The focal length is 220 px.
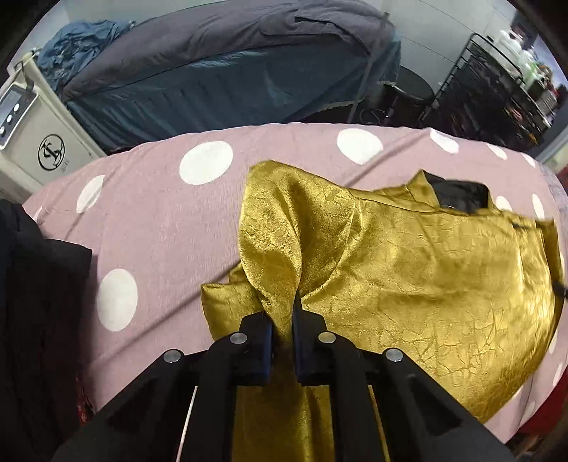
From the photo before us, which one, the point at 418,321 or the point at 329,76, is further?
the point at 329,76

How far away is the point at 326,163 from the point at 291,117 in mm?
627

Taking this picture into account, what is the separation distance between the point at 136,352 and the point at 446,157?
0.521 meters

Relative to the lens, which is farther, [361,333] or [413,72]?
[413,72]

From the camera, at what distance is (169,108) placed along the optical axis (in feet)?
2.453

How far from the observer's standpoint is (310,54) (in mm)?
468

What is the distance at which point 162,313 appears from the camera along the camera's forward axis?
19.3cm

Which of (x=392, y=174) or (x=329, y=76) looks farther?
(x=329, y=76)

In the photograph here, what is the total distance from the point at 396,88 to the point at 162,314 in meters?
1.043

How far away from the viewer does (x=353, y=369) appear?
61 millimetres

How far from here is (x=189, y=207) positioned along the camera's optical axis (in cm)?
23.2

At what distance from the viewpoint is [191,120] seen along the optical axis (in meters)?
0.813

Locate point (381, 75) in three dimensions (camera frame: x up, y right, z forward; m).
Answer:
(0.608, 0.360, 0.575)

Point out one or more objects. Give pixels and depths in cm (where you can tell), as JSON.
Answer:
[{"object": "black wire rack", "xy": [497, 92]}, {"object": "black collar", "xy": [458, 195], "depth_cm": 22.1}, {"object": "shiny gold garment", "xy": [419, 269], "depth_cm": 17.0}, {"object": "white appliance", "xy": [36, 141]}]

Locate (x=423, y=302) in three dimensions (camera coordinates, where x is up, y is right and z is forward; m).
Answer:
(-0.056, 0.124, 0.160)

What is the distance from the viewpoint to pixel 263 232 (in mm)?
130

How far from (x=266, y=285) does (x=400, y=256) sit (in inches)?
4.99

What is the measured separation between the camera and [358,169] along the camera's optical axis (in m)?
0.251
